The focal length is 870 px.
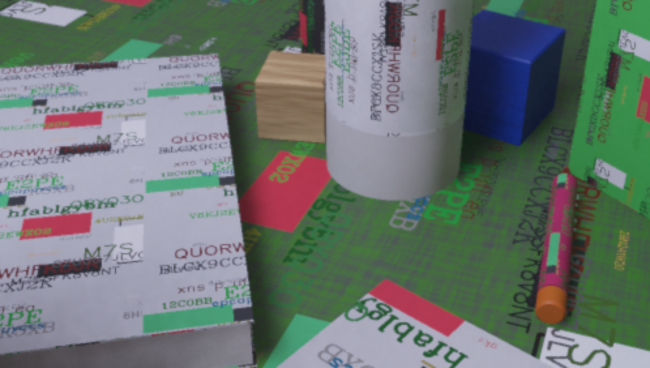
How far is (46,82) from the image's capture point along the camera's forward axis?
0.522 m

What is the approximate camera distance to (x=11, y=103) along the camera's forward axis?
501 millimetres

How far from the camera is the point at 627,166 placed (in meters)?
0.446

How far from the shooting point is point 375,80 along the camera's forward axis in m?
0.426

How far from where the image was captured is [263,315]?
1.283 feet

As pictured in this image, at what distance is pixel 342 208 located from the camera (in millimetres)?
458

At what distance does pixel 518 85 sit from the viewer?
48.7 cm

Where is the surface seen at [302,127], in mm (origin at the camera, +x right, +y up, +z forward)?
(-13, 33, 507)

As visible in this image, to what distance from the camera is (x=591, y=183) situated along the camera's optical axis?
0.471 m

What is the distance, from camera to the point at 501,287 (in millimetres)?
403
